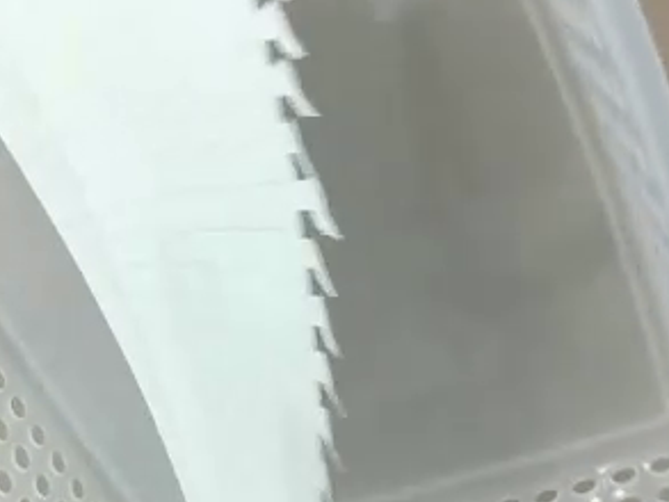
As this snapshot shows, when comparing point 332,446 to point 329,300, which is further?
point 332,446

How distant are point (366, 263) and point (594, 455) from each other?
0.091m

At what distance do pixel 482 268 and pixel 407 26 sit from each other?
6.7cm

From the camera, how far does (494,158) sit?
0.208 m

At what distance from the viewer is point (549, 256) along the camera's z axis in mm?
217

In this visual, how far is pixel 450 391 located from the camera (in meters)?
0.238

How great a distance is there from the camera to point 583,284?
219 millimetres

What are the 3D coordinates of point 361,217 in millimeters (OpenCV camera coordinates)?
(7, -9, 220)

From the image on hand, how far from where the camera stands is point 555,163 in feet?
0.679

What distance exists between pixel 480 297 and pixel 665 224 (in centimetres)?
8.3

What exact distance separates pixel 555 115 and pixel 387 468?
0.121 m

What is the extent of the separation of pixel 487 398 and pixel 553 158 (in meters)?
0.074

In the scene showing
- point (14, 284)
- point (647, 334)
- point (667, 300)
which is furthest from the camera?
point (14, 284)

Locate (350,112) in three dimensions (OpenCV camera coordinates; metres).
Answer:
(0.004, -0.035, 0.208)

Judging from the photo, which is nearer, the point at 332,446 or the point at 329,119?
the point at 329,119

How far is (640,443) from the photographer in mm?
232

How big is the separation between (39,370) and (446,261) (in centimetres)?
13.5

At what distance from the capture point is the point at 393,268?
0.736 ft

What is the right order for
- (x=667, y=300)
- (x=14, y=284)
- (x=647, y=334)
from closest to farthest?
1. (x=667, y=300)
2. (x=647, y=334)
3. (x=14, y=284)

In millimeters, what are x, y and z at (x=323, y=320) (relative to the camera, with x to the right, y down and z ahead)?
(-3, 20, 234)

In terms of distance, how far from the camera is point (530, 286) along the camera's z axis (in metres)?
0.222

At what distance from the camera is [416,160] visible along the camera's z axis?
0.693 ft

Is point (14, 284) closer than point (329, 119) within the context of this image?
No
